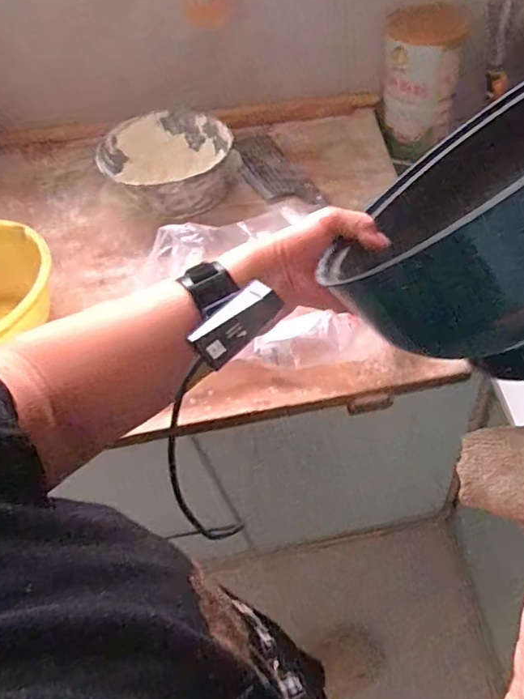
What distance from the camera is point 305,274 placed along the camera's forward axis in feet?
1.404

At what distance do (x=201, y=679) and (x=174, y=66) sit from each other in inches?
34.17

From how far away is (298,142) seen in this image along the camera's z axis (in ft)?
2.855

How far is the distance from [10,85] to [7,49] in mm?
61

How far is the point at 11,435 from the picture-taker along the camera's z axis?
0.296m

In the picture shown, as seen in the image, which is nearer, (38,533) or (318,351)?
(38,533)

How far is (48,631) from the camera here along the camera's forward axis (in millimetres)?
231

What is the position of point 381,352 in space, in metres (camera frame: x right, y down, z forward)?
(0.144, 0.000, 0.602)

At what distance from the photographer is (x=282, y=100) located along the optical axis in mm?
923

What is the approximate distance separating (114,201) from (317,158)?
317mm

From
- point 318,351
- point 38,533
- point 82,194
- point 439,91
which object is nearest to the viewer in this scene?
point 38,533

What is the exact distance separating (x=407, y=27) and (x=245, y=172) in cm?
36.0

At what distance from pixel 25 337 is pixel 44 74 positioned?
66.2cm

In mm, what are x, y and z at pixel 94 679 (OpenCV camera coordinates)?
(-56, 119, 229)

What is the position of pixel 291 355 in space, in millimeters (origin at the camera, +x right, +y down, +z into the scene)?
(43, 3, 609)

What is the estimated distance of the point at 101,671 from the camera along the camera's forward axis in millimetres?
234

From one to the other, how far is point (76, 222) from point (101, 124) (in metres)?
0.234

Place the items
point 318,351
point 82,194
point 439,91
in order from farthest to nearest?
point 82,194, point 439,91, point 318,351

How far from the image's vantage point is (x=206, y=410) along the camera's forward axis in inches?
24.31

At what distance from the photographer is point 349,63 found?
34.20 inches

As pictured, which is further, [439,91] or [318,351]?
[439,91]

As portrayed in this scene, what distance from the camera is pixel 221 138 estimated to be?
82.4cm

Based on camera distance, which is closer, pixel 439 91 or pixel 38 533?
pixel 38 533
